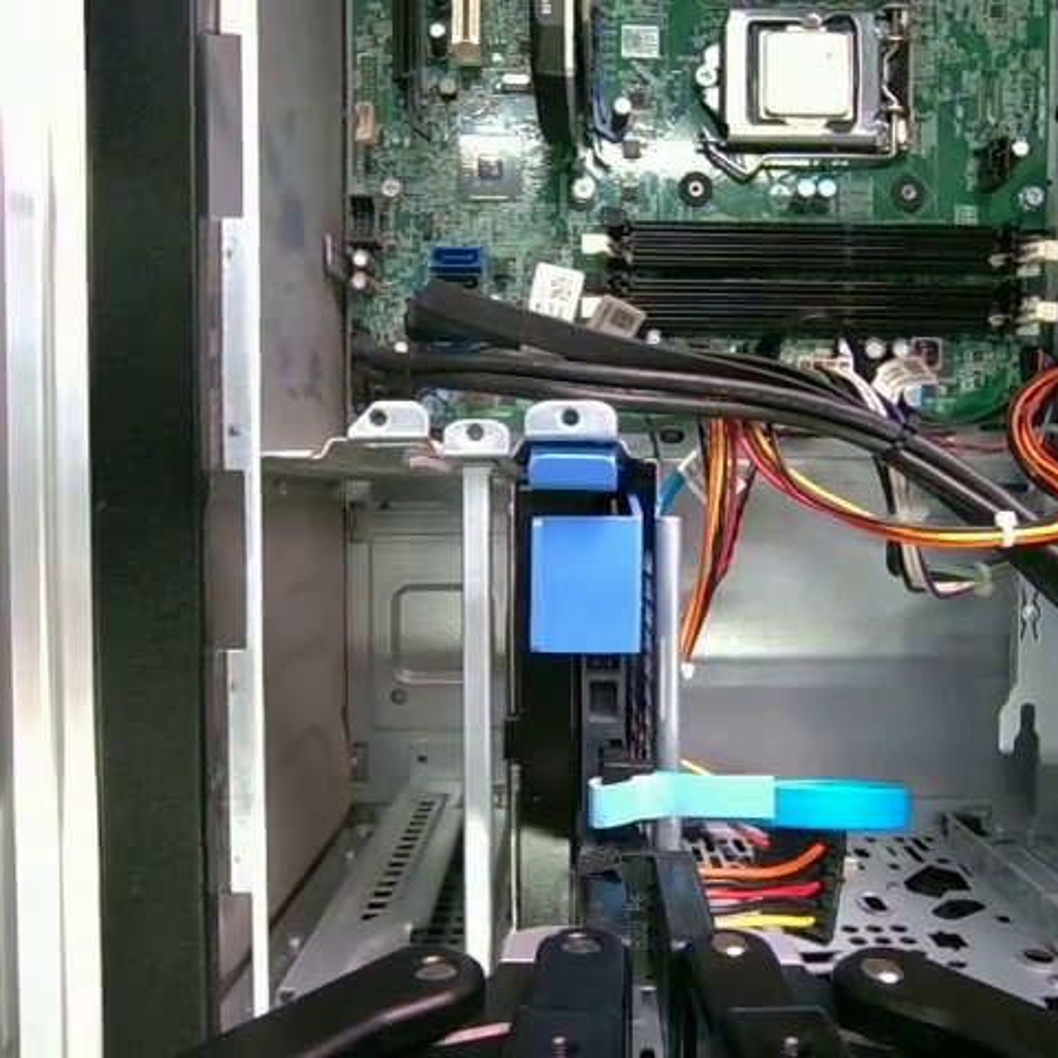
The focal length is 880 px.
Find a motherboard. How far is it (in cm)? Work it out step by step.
Location: (810, 175)
Opposite edges: (349, 209), (1045, 209)
Size in pixels = 1045 - 349 = 696 px
True size: about 24.2 cm
Depth = focal length * true size / size in pixels = 880 * 24.2 / 696 = 30.6 cm
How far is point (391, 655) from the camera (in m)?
0.318
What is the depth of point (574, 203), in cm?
30.1
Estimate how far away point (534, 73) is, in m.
0.237
